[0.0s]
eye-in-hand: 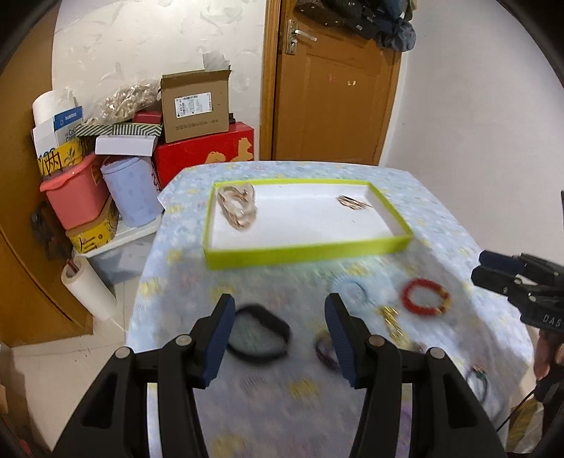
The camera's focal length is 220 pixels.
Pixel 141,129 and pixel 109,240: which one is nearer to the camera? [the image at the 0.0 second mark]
Pixel 141,129 is in front.

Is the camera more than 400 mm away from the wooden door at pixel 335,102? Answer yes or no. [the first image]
yes

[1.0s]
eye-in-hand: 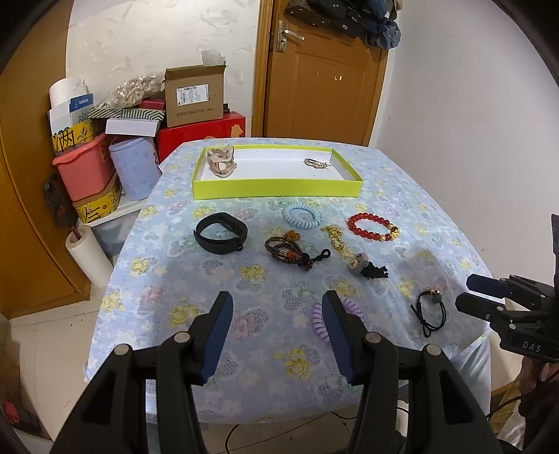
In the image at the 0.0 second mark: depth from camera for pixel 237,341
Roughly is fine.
About 184 mm.

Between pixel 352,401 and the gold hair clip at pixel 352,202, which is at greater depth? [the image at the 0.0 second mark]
The gold hair clip at pixel 352,202 is deeper.

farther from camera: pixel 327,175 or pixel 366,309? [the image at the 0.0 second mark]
Pixel 327,175 is the more distant one.

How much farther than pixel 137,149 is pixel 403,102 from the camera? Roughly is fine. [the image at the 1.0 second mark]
Approximately 442 mm.

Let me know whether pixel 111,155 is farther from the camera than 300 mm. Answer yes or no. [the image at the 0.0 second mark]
yes

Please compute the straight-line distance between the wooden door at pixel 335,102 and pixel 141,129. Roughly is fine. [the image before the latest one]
~917 mm

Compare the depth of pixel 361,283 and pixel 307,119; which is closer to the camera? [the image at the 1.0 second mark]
Pixel 361,283 is closest.

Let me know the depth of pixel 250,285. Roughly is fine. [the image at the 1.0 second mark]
It's about 211 mm away.

